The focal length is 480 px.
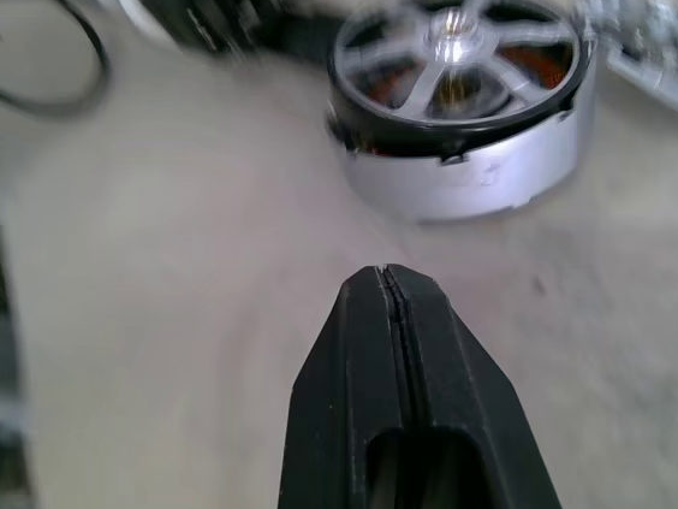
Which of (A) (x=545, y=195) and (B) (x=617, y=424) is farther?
(A) (x=545, y=195)

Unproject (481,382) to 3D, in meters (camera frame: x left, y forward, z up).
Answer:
(-0.019, 0.064, -0.017)

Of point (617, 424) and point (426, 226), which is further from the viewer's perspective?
point (426, 226)

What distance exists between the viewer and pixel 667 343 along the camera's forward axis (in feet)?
0.453

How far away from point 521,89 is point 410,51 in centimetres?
4.3

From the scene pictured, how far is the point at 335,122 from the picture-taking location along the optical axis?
0.566 feet

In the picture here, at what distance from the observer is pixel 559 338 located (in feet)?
0.477

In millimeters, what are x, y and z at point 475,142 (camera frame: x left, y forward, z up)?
(-41, 143, 34)

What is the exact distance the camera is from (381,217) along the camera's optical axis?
0.180 metres

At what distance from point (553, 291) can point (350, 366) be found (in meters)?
0.111

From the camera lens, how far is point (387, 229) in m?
0.177

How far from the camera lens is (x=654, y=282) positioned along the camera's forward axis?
147 mm

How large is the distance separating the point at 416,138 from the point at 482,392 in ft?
0.330

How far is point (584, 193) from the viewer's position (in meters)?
0.166

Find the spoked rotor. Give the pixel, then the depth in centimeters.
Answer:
[457, 55], 16.3 centimeters

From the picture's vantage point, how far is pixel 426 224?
0.569ft

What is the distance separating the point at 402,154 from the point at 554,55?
62mm

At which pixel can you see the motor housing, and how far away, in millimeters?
[491, 178], 152 millimeters
